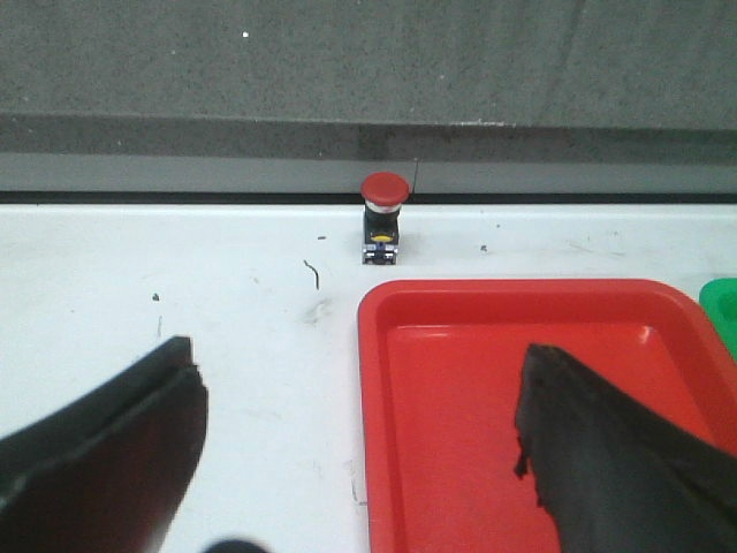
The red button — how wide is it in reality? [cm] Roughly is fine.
4
